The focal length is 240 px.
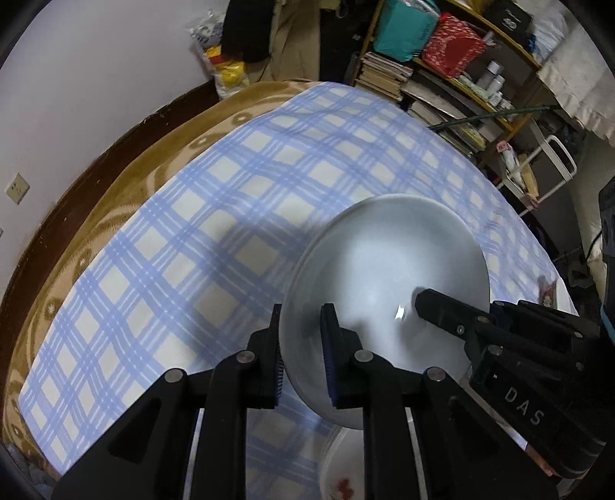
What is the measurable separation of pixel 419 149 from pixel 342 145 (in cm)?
13.9

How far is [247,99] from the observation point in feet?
1.149

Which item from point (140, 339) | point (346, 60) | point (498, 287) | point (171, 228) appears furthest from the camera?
point (346, 60)

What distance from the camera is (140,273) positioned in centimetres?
18.3

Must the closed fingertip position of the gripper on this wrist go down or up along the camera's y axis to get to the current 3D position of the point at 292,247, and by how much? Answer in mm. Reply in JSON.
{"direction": "up", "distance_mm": 38}

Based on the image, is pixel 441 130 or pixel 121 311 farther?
pixel 441 130

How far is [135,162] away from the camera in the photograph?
1.067 feet

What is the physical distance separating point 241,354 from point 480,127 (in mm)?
1147

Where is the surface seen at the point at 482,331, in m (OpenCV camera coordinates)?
(0.078, 0.036, 0.079)

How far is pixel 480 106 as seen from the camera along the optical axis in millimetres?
600

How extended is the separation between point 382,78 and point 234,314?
0.965 metres

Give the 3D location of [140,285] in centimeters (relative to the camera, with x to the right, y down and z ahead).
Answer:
(-15.0, 3.2, 17.8)

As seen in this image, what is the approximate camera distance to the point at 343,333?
0.307 ft

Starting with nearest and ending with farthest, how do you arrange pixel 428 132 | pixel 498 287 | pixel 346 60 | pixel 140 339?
pixel 140 339, pixel 498 287, pixel 428 132, pixel 346 60

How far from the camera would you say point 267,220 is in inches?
8.70

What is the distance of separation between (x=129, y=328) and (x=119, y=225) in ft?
0.375

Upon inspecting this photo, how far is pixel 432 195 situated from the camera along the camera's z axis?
0.274m

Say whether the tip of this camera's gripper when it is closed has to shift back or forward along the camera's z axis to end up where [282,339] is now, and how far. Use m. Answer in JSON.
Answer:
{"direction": "back", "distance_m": 0.043}

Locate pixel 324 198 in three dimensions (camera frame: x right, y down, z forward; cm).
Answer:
(2.1, -5.3, 23.5)

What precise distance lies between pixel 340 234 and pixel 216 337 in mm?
130

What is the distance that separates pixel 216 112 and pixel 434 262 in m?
0.414

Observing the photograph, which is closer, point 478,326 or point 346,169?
point 478,326

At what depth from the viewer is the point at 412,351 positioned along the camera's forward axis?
0.131 meters

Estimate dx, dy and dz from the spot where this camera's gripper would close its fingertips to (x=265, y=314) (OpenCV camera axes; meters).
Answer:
(-0.031, 0.017, 0.057)

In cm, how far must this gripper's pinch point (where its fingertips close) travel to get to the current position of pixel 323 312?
2.3

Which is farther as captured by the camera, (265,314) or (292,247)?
(292,247)

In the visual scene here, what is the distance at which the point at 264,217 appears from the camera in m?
0.221
